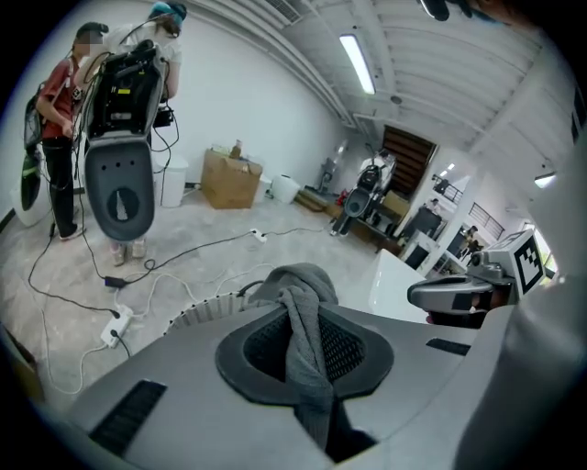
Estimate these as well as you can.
depth of point column 415, row 184
Use cm. Round it. Answer in a sentence. -> The estimated depth of point column 415, row 184 from the camera is 312 cm.
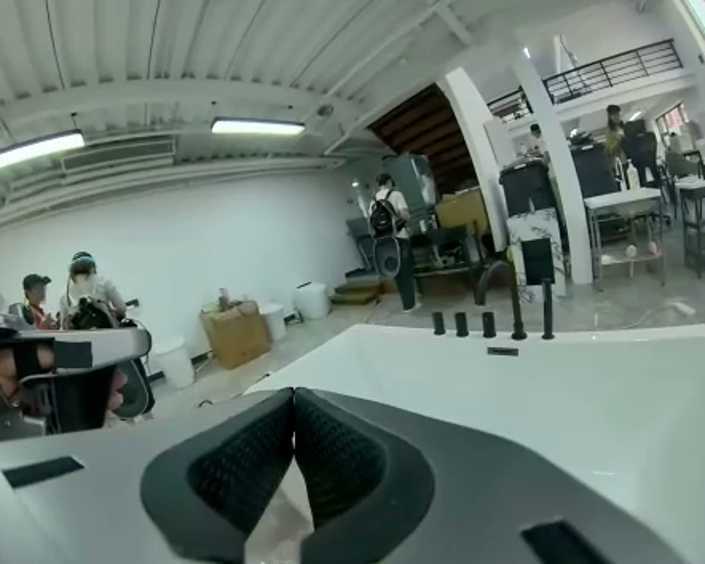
depth of point column 479, row 203
Use cm. Round it. Answer in a sentence. -> The estimated depth of point column 479, row 203 from the camera is 278 cm.
